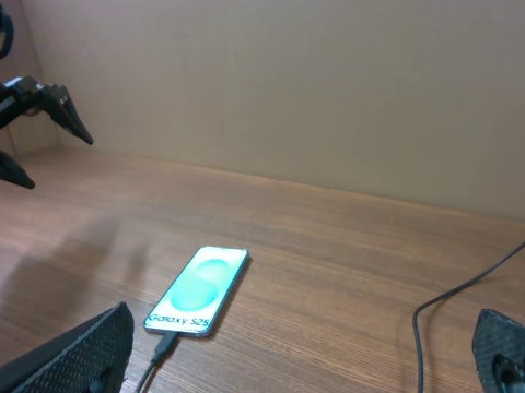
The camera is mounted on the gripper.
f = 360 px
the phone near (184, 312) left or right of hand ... left
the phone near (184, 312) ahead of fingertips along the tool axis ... 204 mm
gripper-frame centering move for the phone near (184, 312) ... 123 mm to the left, 186 mm down
